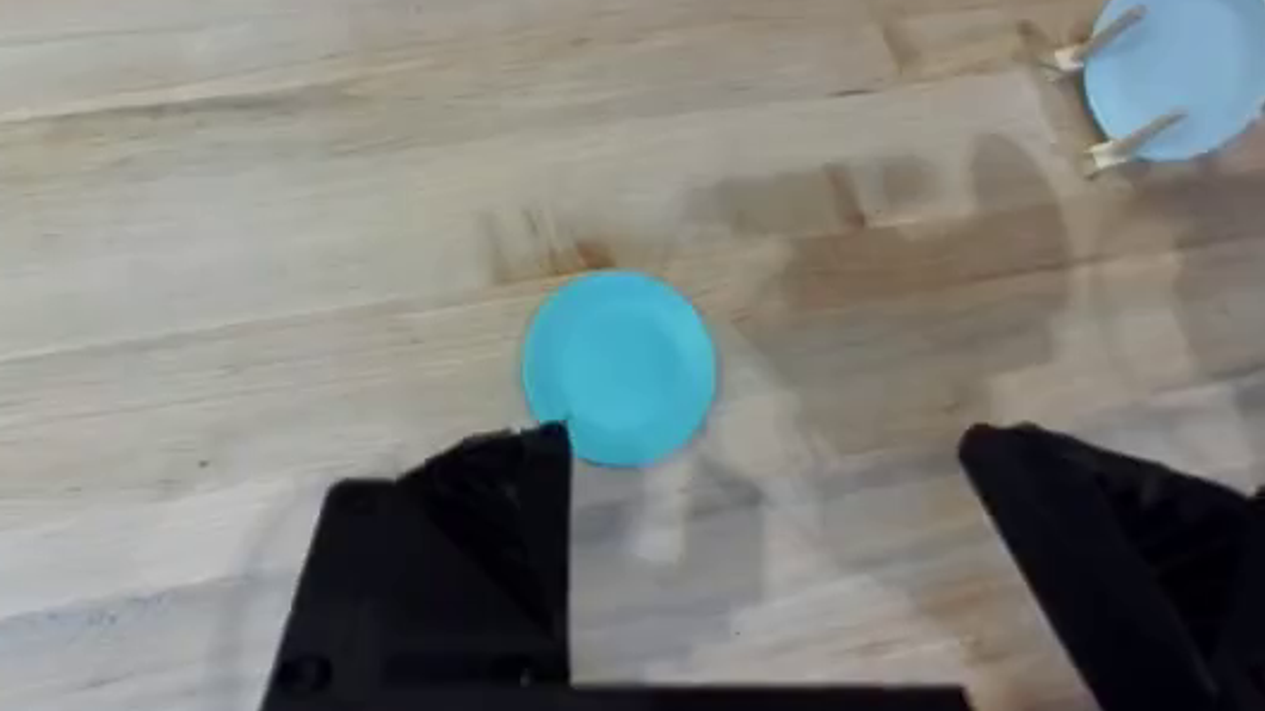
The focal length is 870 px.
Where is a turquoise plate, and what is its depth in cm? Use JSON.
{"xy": [621, 366], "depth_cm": 51.2}
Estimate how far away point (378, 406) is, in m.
0.498
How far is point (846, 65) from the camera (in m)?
0.562
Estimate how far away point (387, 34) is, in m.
0.530
